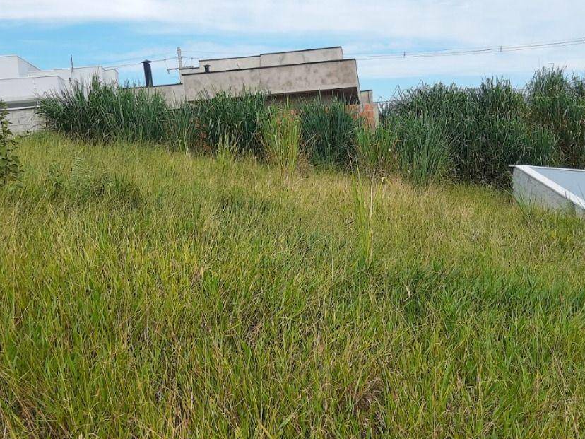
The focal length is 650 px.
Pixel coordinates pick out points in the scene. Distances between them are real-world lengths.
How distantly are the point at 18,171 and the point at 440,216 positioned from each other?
12.4 feet

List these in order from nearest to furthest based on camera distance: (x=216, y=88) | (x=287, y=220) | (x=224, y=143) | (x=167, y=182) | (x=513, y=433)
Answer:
(x=513, y=433) → (x=287, y=220) → (x=167, y=182) → (x=224, y=143) → (x=216, y=88)

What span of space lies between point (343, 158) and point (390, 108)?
15.5 feet

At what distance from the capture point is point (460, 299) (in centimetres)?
341

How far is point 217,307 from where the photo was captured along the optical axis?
279 centimetres

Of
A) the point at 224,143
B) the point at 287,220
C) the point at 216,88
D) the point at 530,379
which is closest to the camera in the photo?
the point at 530,379

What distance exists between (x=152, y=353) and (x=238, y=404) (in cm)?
45

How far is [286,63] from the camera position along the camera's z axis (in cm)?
1896

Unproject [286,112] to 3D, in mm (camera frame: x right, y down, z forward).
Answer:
(-85, -1521, 9549)

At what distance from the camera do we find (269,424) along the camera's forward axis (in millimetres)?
2015

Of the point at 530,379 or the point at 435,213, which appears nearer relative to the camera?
the point at 530,379

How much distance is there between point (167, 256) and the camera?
3209 mm

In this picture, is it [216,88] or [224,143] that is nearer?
[224,143]

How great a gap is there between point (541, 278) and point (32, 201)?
132 inches

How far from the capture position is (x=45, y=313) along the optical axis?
8.08ft

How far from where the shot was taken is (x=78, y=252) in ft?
9.90

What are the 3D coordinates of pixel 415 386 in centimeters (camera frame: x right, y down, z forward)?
(43, 58, 223)

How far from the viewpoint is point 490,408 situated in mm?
2205

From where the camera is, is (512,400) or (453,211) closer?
(512,400)

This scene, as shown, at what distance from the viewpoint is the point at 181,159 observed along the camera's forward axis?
27.3 feet

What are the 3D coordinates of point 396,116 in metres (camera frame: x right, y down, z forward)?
(1.79, -1.76, 11.45)

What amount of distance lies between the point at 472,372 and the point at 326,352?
58 centimetres

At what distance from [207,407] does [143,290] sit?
74 cm
